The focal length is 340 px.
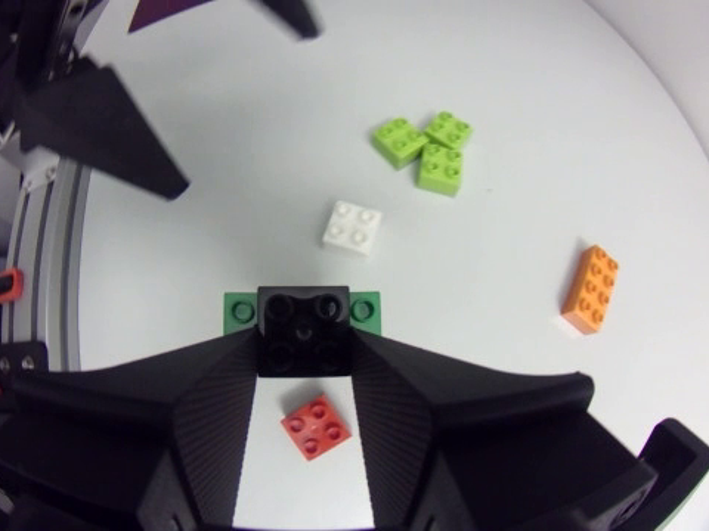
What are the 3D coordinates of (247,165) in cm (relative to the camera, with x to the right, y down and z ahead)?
(-8.6, -8.1, 25.6)

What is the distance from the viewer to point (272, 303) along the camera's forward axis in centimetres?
11.0

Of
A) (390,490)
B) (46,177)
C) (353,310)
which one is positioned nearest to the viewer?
(390,490)

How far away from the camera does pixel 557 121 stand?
0.28 metres

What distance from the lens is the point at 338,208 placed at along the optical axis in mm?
220

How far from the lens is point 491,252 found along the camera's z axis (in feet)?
0.77

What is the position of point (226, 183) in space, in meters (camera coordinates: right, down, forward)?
(-0.102, -0.066, 0.250)

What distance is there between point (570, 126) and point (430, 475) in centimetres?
36.4

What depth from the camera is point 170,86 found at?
0.29 m

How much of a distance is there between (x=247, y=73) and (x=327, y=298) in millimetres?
292

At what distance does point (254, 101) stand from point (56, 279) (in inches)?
9.49

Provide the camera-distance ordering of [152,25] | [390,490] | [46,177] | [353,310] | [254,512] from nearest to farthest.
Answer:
[390,490]
[353,310]
[254,512]
[46,177]
[152,25]

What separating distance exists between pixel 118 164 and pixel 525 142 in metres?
0.31

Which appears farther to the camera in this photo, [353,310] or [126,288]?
[126,288]

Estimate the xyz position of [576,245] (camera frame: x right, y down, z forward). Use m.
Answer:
(0.189, -0.014, 0.239)

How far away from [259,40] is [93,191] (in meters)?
0.25

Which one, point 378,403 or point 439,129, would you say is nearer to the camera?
point 378,403

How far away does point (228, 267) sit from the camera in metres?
0.23

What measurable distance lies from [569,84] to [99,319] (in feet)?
1.79

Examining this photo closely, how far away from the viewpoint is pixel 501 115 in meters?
0.28

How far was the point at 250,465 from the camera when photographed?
0.19 metres

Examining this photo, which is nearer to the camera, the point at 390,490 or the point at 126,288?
the point at 390,490

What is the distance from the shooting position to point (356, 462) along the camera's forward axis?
0.629 ft
